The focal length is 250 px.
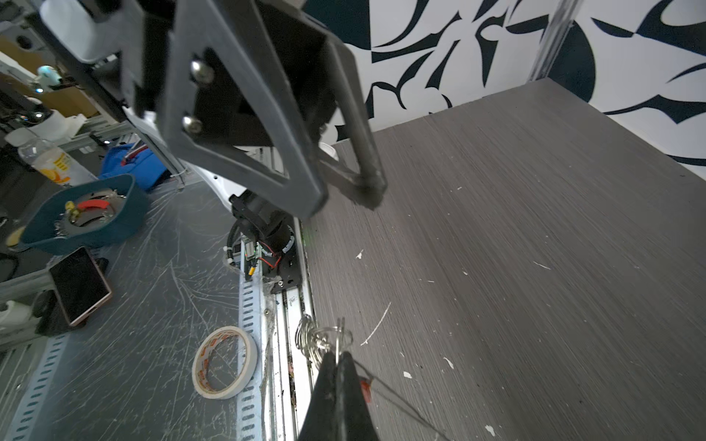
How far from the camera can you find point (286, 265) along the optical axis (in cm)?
46.0

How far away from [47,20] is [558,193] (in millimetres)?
655

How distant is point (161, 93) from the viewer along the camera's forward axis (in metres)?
0.109

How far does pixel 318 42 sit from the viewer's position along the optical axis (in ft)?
0.416

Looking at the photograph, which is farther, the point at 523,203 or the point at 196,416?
the point at 523,203

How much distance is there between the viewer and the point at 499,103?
62.9 centimetres

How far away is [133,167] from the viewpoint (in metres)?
0.680

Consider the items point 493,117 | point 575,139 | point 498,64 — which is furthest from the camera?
point 498,64

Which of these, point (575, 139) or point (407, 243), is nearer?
point (407, 243)

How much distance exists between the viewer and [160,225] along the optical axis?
1.917 ft

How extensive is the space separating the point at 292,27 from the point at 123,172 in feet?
2.667

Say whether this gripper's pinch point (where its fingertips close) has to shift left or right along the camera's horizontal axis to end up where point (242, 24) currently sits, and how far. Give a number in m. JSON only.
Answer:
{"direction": "left", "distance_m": 0.031}

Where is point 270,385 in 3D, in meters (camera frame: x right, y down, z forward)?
(-0.096, 0.224, 0.364)

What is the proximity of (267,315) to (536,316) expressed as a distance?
0.410 metres

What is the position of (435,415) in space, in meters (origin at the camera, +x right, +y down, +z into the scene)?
(0.127, 0.230, 0.316)

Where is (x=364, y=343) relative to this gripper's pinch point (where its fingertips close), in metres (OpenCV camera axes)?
(0.044, 0.121, 0.282)

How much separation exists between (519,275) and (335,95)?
16.34 inches

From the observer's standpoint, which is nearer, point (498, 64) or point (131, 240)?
point (131, 240)

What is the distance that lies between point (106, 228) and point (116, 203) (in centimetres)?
10.0

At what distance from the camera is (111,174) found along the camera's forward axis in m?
0.709

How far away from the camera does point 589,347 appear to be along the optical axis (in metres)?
0.327

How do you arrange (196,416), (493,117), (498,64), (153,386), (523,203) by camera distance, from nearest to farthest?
(196,416), (153,386), (523,203), (493,117), (498,64)

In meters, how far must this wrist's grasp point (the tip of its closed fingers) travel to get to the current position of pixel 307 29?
0.140

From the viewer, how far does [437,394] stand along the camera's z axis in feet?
1.073

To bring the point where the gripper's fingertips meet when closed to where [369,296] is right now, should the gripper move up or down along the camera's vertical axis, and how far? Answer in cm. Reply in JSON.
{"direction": "down", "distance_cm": 6.4}

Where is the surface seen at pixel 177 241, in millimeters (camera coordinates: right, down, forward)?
(-350, 39, 547)

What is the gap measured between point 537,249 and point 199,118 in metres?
0.504
